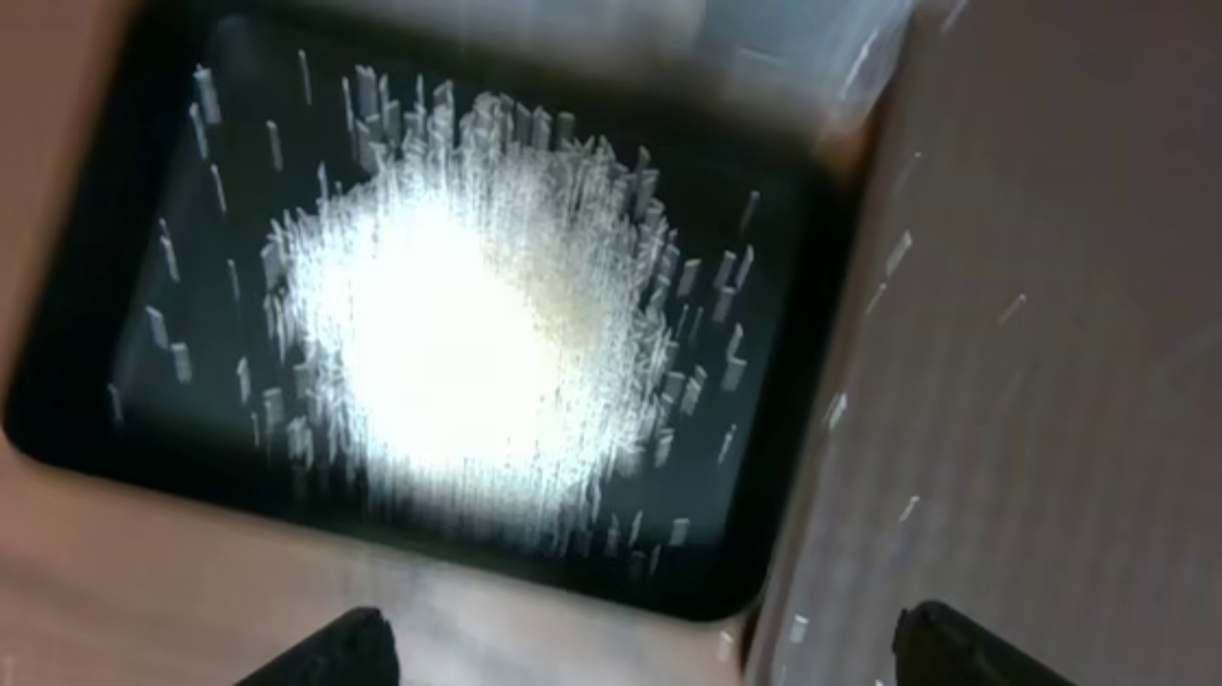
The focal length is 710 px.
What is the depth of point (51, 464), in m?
0.267
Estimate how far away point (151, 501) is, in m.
0.271
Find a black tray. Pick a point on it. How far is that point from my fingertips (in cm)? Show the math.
Where the fingertips would meet: at (634, 643), depth ~ 9.5 cm
Black tray: at (164, 438), depth ~ 27.1 cm
Forward = object depth - fingertip depth = 27.1 - 9.5 = 17.6 cm
Right of the fingertips ~ -18.3 cm
Down from the fingertips ~ -1.6 cm
Distance = sqrt(forward**2 + right**2 + down**2) = sqrt(17.6**2 + (-18.3)**2 + (-1.6)**2) = 25.4 cm
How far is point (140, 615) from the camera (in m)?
0.272
